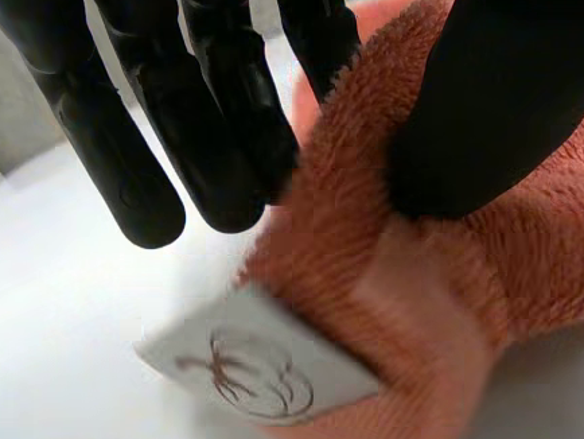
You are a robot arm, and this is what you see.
The spot at (74, 229) or the spot at (179, 290): which one is nearer the camera? Answer in JSON.
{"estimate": "spot at (179, 290)"}
The spot at (39, 209) or the spot at (151, 314): which one is nearer the camera? Answer in JSON.
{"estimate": "spot at (151, 314)"}
The spot at (104, 388) or the spot at (104, 321): which one is nearer the camera? Answer in JSON.
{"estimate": "spot at (104, 388)"}
What's the 3D distance the spot at (151, 314) to the spot at (104, 388), in cm? Answer in JSON.
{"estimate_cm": 4}
quick q: the spot at (100, 345) under 36 cm from the cam? Answer in JSON.
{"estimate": true}
